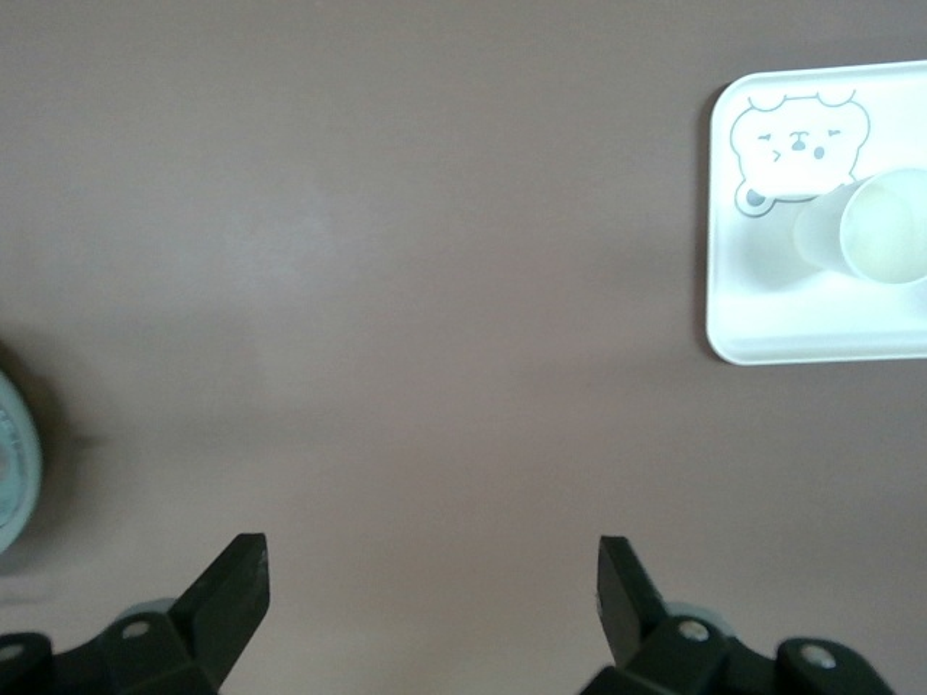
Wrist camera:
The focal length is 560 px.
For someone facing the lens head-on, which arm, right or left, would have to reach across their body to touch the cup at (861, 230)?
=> right
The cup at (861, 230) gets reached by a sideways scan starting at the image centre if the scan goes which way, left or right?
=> right
